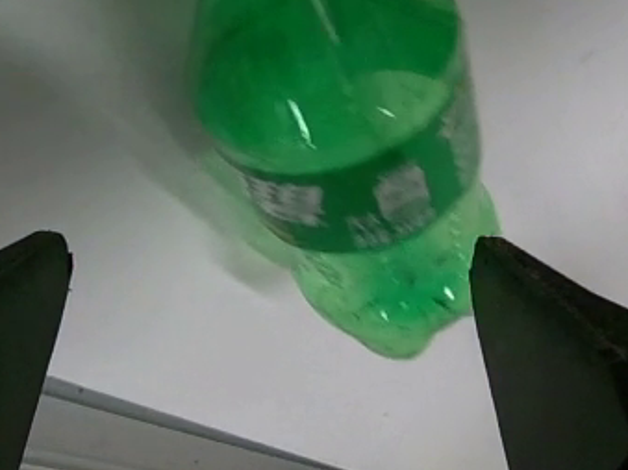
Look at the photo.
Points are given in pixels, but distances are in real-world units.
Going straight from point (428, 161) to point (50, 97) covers 0.087 meters.
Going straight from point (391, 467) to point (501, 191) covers 0.181 meters.
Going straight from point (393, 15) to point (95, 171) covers 0.091 meters.
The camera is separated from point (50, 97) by 0.163 meters.
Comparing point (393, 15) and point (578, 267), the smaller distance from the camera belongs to point (393, 15).
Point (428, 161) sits 0.143 meters from the camera.
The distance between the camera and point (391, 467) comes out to 0.403 meters.
